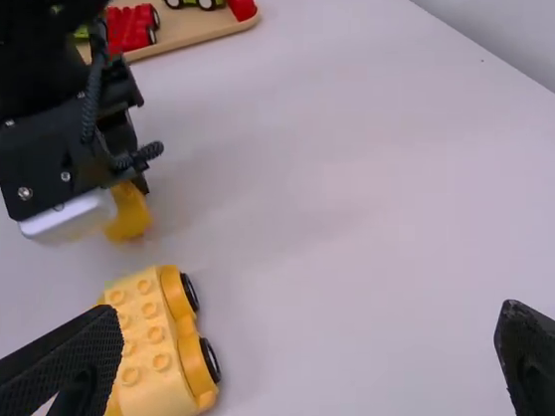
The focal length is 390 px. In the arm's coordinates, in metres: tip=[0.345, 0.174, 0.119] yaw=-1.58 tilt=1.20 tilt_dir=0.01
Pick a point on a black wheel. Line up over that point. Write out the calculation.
Black wheel: at (209, 355)
Where the gripper would land: below the picture
Offset right in the picture ≈ -0.061 m
Offset up in the picture ≈ 0.038 m
Picture right, in the arm's axes = (cos(yaw), sin(yaw)) = (cos(-1.58), sin(-1.58)) = (-0.009, -1.000)
Picture up, in the arm's axes = (-sin(yaw), cos(yaw)) = (1.000, -0.009)
Move = offset right · picture right + offset up · picture up = -0.061 · (-0.009, -1.000) + 0.038 · (1.000, -0.009) = (0.039, 0.061) m
Target = tip + move = (0.345, 0.174) + (0.039, 0.061) = (0.384, 0.235) m
Length of the move = √(0.039² + 0.061²) = 0.072 m
Already lined up (within 0.02 m)? 0.072 ≥ 0.02, so no
